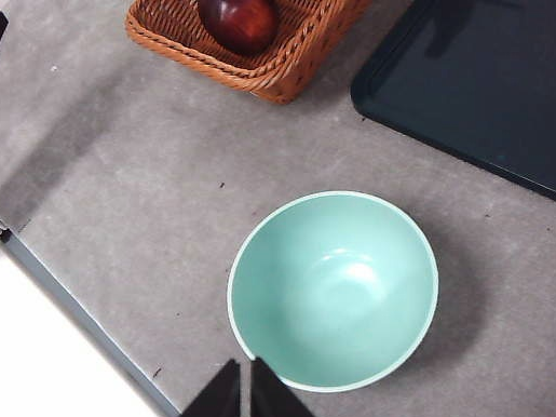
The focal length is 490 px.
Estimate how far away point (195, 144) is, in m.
0.431
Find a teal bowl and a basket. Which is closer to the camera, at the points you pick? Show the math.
Teal bowl: pixel (334, 283), depth ~ 33.0 cm
Basket: pixel (167, 27), depth ~ 44.9 cm
Compare the depths: 33.0 < 44.9
Closer to the camera: teal bowl
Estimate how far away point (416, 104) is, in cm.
35.7
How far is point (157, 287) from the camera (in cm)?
38.9
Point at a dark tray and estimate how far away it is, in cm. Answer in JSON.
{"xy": [473, 78], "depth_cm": 34.7}
